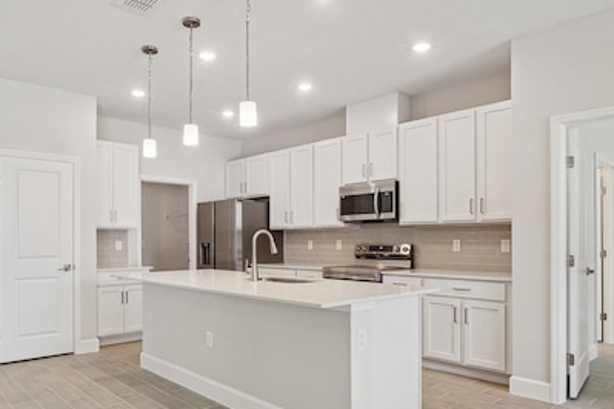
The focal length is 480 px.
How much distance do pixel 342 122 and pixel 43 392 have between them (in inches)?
181

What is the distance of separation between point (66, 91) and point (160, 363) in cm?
305

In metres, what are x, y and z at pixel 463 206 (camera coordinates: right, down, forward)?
(1.45, 0.03, 4.63)

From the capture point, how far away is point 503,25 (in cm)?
376

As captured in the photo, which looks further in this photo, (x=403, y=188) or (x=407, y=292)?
(x=403, y=188)

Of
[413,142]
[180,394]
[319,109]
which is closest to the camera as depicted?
[180,394]

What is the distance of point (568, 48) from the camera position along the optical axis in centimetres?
373

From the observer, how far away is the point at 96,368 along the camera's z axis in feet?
14.0

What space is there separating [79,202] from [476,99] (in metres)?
4.28

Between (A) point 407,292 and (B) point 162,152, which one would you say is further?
(B) point 162,152

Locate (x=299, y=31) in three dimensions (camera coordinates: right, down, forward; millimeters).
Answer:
(-73, -1309, 3728)

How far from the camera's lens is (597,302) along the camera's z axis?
575 cm

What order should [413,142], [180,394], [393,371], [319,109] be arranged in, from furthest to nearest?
[319,109], [413,142], [180,394], [393,371]

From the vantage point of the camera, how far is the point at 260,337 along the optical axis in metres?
3.13

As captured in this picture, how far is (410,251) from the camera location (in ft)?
17.3

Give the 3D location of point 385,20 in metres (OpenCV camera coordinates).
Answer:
(0.55, -1.32, 3.62)

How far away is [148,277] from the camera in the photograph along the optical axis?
381 centimetres

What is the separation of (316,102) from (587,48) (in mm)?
2760

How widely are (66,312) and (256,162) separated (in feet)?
10.5

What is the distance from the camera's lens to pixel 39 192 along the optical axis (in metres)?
4.70

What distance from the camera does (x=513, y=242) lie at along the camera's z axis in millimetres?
3904

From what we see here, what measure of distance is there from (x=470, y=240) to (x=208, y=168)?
3.90m
